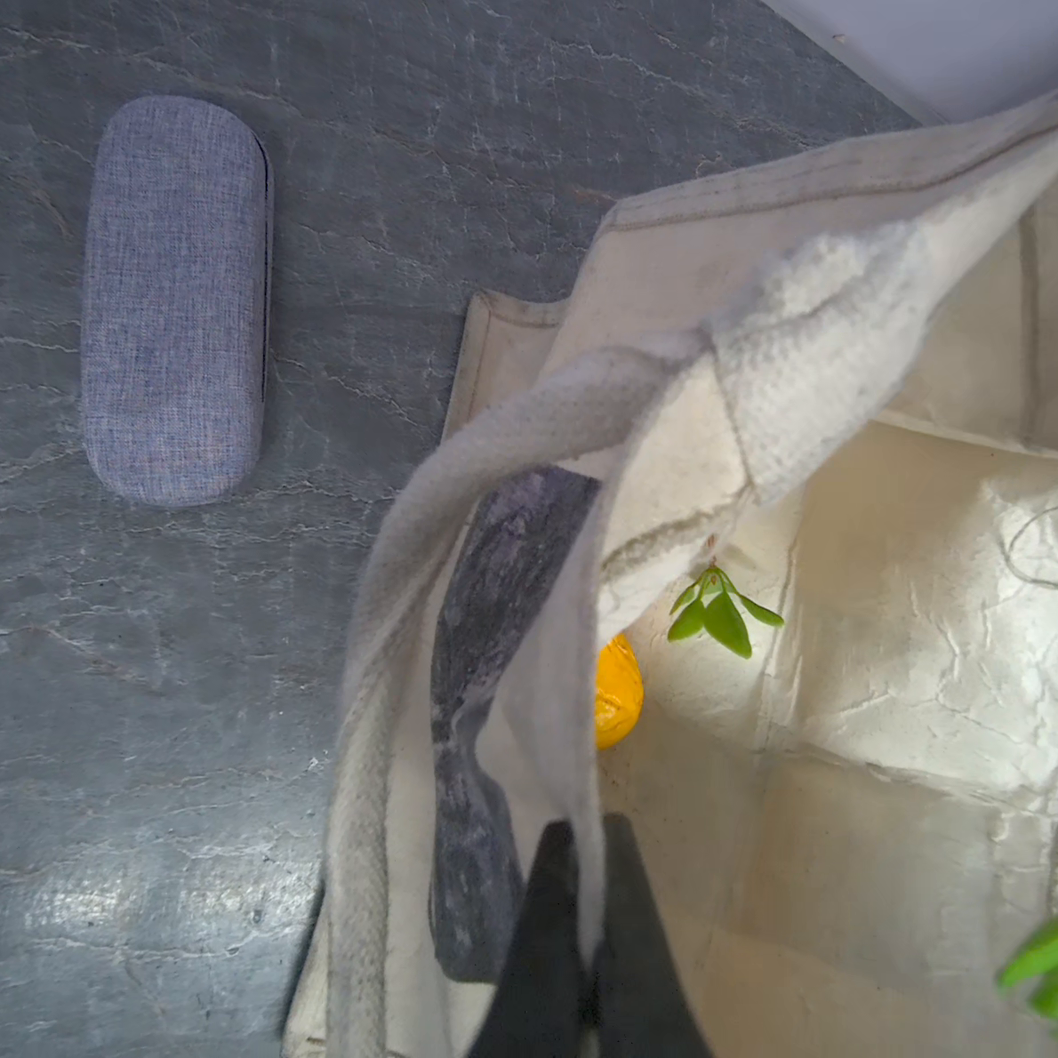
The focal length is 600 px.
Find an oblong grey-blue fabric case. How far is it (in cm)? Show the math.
Pixel: (181, 204)
Opposite edges: (165, 505), (184, 98)
Size in the image = sqrt((184 - 165)**2 + (505 - 98)**2) = 407 px
Actual size ~ 15.8 cm
Depth = focal length * actual size / size in the image = 600 * 15.8 / 407 = 23.3 cm
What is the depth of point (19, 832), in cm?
23.8
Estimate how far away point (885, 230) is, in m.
0.08
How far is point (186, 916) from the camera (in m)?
0.26
